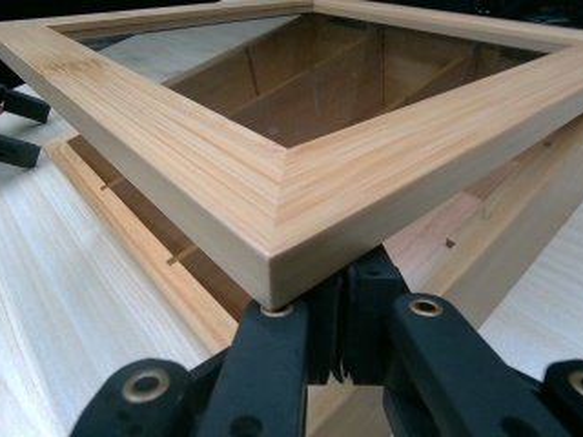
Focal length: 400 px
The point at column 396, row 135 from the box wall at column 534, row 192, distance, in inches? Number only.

2.9

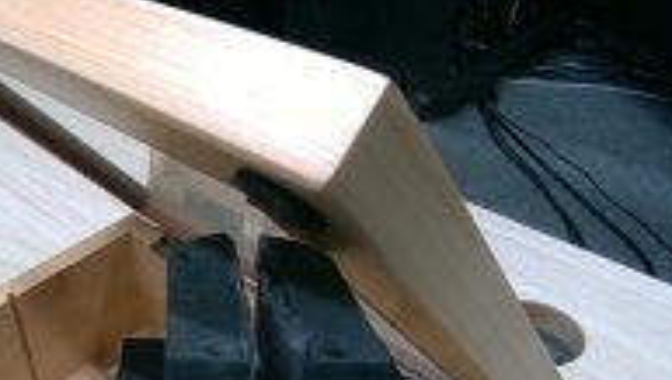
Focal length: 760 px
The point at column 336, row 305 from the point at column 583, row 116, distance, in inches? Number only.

82.4

